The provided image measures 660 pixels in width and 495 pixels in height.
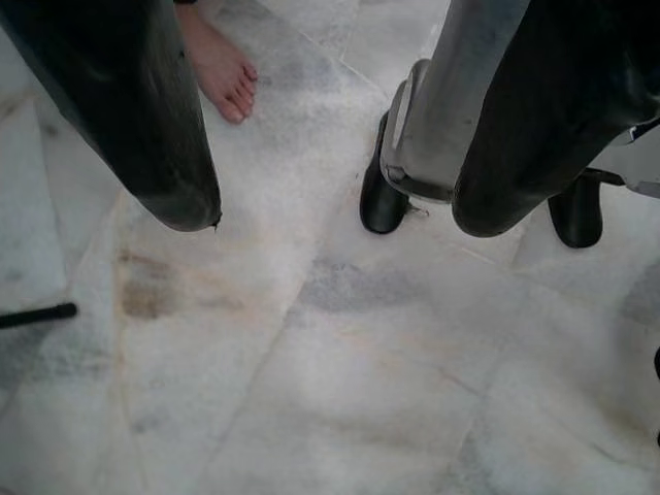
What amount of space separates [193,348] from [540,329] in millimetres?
505

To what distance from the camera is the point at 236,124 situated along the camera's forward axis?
0.595m

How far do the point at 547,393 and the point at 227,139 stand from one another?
0.605 m

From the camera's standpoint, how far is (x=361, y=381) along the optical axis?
23.81 inches

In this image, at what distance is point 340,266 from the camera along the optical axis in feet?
2.002

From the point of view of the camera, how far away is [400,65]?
613 mm

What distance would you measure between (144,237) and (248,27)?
35.0cm

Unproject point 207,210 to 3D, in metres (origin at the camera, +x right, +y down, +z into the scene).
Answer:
(-0.028, -0.010, 0.094)

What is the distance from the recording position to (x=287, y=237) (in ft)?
1.990

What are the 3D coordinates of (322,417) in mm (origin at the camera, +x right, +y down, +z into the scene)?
(-12, 238, 605)

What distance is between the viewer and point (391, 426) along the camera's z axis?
0.605 meters

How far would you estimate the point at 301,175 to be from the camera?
0.609m

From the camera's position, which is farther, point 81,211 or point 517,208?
point 81,211

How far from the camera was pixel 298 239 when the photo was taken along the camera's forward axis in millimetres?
608

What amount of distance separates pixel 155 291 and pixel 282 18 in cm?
44.8

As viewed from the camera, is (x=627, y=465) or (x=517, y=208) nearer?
(x=517, y=208)

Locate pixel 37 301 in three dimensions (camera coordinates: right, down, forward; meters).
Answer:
(-0.429, 0.068, 0.600)

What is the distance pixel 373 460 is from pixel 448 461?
0.355ft

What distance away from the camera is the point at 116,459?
60.4 cm

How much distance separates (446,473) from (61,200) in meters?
0.698
